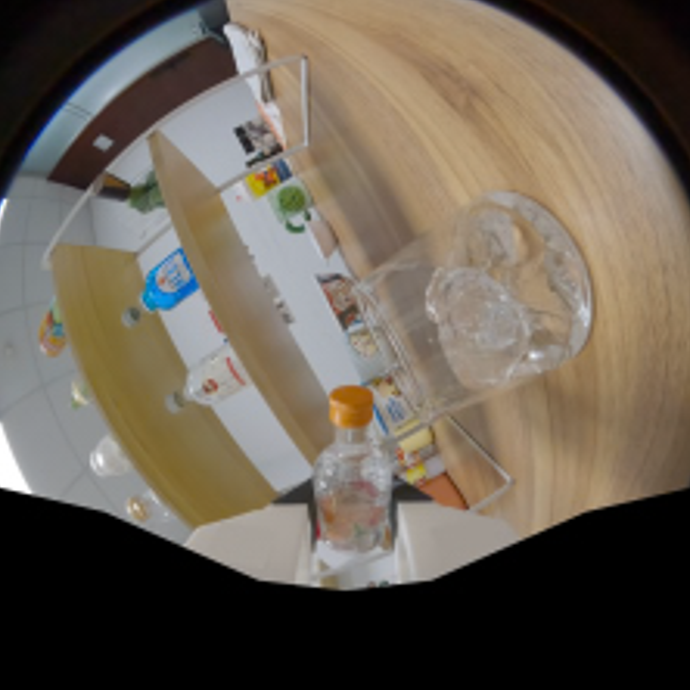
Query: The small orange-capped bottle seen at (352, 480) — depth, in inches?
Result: 3.8 in
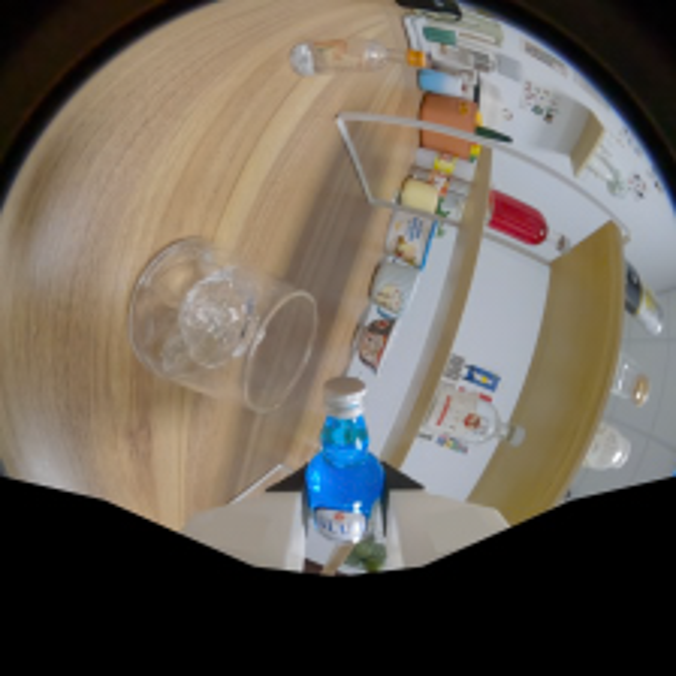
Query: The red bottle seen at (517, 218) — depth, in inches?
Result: 6.6 in
